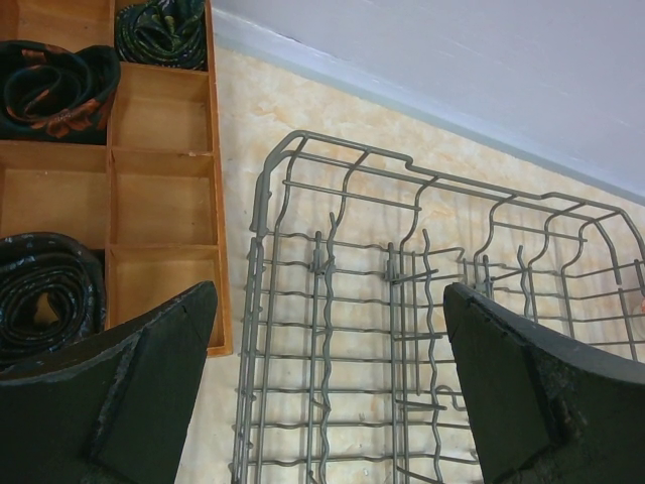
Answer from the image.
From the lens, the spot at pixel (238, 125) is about 417 millimeters away.
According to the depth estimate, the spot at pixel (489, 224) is 498 millimeters from the camera.
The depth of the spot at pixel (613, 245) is 565 millimeters.
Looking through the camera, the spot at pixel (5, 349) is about 261 millimeters away.
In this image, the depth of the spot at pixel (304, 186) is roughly 368 millimeters.
